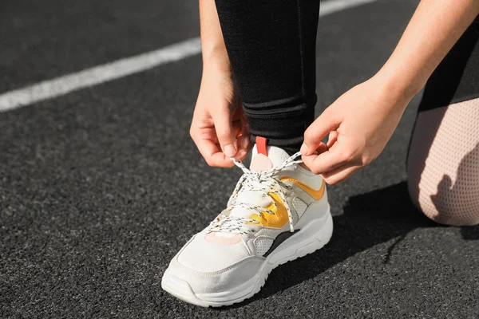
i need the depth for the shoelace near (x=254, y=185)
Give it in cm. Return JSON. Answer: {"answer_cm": 112.7}
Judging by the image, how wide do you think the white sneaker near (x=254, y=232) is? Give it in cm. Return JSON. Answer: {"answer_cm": 9.8}
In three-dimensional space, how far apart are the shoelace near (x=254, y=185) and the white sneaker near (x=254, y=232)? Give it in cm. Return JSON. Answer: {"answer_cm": 6.3}
